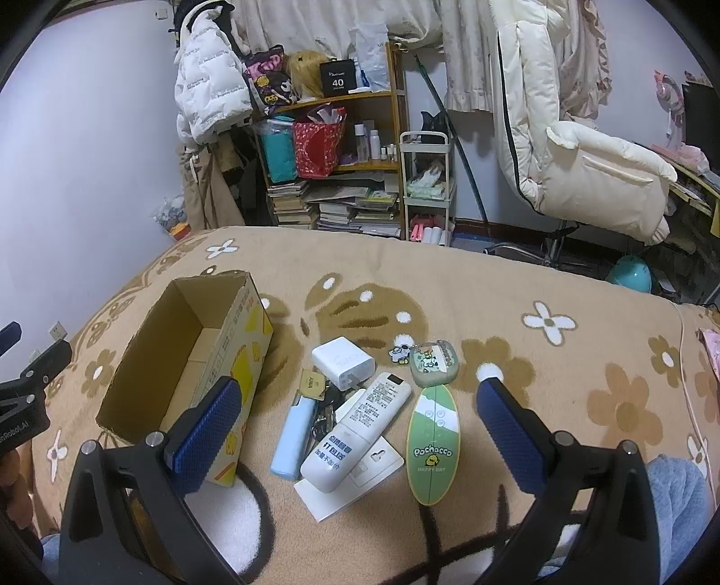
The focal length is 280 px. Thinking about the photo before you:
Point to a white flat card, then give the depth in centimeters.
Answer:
(355, 477), 22.7 centimeters

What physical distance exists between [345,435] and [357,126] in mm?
1162

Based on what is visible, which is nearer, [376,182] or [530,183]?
[530,183]

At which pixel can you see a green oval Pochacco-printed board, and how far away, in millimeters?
[433,443], 246 millimeters

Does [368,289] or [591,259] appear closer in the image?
[368,289]

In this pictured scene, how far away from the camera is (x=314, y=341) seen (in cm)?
38.2

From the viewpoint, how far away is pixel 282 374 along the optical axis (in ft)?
1.131

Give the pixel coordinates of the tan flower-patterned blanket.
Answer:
(562,405)

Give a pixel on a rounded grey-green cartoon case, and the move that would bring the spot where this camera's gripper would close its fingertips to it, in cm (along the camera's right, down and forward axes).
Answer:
(431, 360), offset (8.3, 3.3, 17.5)

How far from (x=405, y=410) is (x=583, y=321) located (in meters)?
0.323

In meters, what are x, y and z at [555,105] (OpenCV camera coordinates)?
(0.443, -0.437, 0.387)

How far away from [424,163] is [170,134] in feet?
4.559

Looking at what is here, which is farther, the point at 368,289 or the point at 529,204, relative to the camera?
the point at 529,204

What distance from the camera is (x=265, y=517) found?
0.204 meters

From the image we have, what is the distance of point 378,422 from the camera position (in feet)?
0.816

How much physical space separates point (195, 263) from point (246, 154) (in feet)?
3.143

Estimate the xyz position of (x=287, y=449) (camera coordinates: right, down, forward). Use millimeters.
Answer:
(-72, 152, 245)

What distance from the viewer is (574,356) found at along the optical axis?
0.292 metres

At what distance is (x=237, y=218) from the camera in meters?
1.303

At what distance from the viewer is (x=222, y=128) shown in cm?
92.2

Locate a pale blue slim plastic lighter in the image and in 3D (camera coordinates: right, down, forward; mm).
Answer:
(293,436), at (-67, 142, 256)

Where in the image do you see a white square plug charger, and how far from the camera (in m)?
(344, 360), 0.314 m

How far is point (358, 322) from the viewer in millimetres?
394
